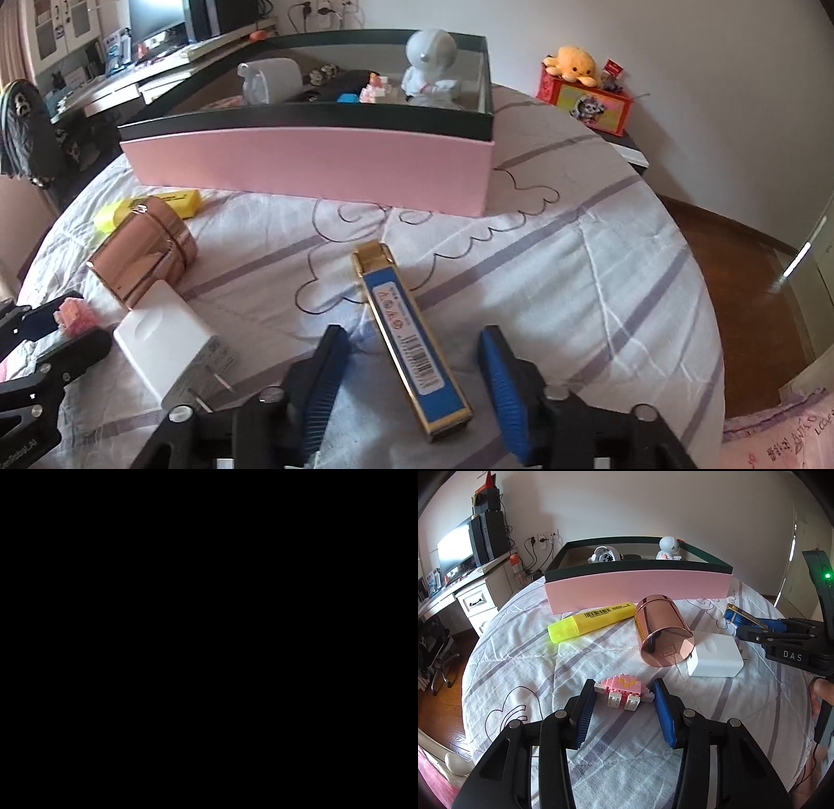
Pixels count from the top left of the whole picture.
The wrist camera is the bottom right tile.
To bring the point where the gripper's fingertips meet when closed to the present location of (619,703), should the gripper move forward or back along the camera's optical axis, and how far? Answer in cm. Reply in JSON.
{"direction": "back", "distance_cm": 2.1}

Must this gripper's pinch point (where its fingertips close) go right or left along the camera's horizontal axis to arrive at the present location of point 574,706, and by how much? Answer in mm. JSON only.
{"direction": "left", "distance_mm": 27}

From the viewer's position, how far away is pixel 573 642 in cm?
15.7

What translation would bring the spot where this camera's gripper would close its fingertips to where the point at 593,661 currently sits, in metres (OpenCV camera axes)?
(-0.025, -0.018, 0.009)

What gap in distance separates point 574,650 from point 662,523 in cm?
141.1

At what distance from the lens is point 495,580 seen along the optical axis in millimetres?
689

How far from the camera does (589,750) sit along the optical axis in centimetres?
8.4

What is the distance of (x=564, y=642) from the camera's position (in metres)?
0.157

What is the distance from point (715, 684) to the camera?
0.118m

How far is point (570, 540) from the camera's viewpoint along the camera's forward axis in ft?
3.374

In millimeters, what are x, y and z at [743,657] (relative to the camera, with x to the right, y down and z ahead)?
(132, 17, 137)

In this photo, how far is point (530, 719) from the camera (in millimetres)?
96

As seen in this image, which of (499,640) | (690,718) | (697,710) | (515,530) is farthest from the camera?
(515,530)

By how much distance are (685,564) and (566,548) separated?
270 millimetres

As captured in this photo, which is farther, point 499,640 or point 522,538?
point 522,538

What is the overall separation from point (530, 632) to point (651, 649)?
5.52 inches

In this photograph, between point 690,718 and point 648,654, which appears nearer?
point 690,718

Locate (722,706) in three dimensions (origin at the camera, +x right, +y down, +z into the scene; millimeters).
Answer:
(80, 52, 102)

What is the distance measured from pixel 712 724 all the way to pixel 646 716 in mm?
48

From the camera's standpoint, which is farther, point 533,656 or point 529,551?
point 529,551

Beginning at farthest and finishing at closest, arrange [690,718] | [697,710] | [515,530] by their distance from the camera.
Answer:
[515,530] > [697,710] > [690,718]

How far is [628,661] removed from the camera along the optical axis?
0.456 feet

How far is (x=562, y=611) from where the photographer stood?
0.652ft

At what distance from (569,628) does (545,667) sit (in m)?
0.046

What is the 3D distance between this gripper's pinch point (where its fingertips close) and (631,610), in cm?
8.9

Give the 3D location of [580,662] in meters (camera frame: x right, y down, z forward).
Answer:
(-0.036, 0.018, 0.138)

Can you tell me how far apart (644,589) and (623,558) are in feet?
0.566
